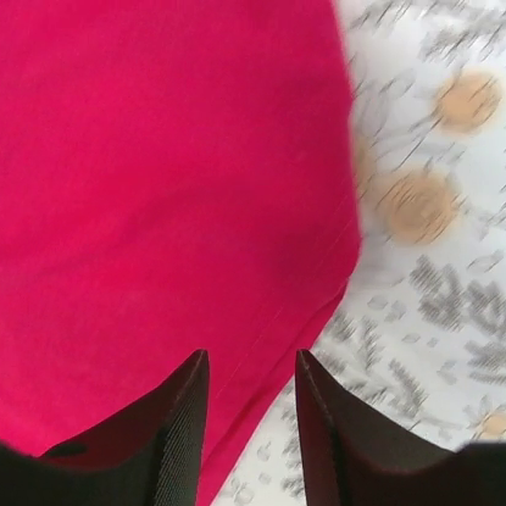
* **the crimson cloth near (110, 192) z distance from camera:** 7.7 inches
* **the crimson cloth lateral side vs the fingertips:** left
